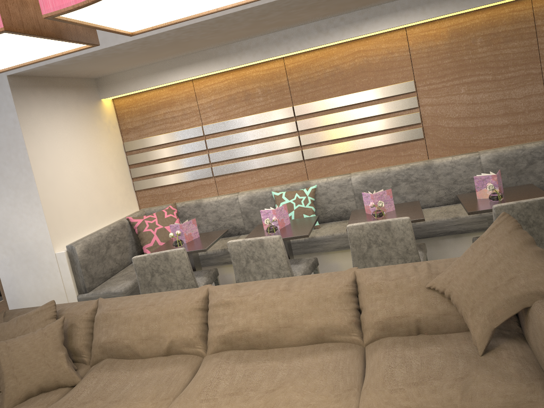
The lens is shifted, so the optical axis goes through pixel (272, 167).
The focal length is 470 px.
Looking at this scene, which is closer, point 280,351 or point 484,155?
point 280,351

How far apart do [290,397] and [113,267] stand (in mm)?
2512

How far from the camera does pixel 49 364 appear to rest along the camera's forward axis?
2.35 m

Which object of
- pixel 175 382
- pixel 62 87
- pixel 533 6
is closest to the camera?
pixel 175 382

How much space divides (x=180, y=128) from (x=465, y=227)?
2686 millimetres

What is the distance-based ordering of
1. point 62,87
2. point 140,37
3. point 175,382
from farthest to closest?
point 62,87 → point 140,37 → point 175,382

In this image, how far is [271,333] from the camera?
7.36 ft

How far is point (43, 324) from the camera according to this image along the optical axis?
8.33 ft

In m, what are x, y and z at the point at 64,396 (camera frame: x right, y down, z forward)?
(-1.00, 1.11, 2.27)

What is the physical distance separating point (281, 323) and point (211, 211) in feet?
7.55

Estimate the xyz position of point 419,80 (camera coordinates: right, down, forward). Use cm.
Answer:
(125, -73, 399)

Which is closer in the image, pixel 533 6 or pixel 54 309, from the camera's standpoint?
pixel 54 309

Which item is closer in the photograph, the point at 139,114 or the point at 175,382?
the point at 175,382

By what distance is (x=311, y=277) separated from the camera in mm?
2472

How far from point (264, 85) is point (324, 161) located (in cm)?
89

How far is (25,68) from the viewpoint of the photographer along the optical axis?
3386 millimetres

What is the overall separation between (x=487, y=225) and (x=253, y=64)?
7.76 feet

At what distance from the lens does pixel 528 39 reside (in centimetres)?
374

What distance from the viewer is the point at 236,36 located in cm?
384

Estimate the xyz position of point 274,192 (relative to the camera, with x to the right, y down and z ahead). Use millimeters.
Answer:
(22, 226, 4248)

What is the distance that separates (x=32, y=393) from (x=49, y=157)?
6.36 feet

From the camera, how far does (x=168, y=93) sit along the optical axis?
4.54m

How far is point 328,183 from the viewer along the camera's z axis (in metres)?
4.13
